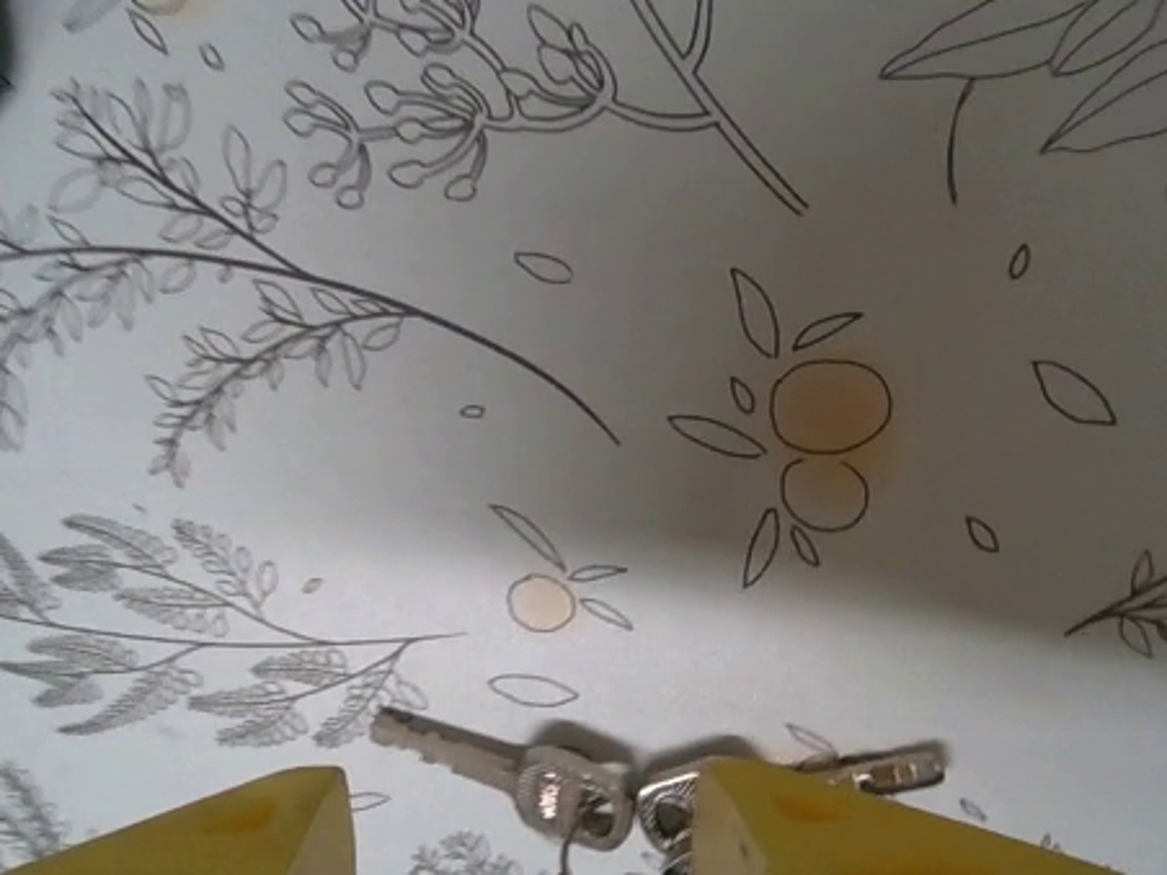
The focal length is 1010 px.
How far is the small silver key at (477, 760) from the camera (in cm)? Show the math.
Physical size ≈ 3.7 cm
Edge pixels: (376, 720), (632, 822)
Apparent size = sqrt((632 - 376)^2 + (822 - 720)^2) = 276 px
Depth = focal length * physical size / apparent size = 1010 * 3.7 / 276 = 13.5 cm
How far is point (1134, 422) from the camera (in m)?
0.103
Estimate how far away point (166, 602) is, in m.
0.143
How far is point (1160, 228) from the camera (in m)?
0.098
